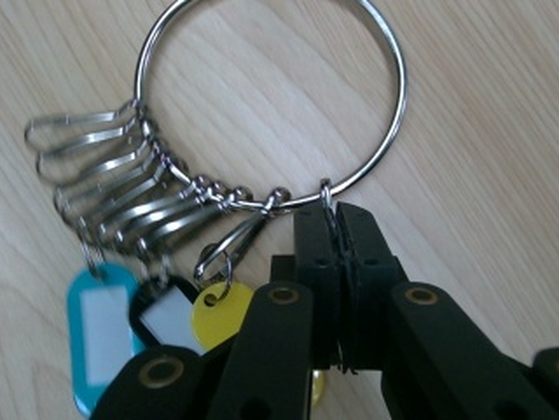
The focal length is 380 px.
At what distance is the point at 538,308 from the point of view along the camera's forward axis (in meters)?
0.117

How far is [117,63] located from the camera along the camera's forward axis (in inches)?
5.05

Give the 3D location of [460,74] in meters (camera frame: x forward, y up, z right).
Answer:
(0.126, 0.046, 0.062)

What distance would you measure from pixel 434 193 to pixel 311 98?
51 millimetres

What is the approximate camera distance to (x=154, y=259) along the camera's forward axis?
120 mm

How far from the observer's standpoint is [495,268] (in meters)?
0.118

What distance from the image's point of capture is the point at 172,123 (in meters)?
0.126

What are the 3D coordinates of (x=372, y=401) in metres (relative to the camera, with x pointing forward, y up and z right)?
(0.114, -0.059, 0.029)

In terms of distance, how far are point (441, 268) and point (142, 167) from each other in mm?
101

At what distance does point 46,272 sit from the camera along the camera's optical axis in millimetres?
120

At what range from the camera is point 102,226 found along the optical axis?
0.120 metres

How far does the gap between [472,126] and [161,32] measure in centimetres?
10.9

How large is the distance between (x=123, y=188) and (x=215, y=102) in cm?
4.0

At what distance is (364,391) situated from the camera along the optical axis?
0.376 ft

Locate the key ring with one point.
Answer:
[402,86]
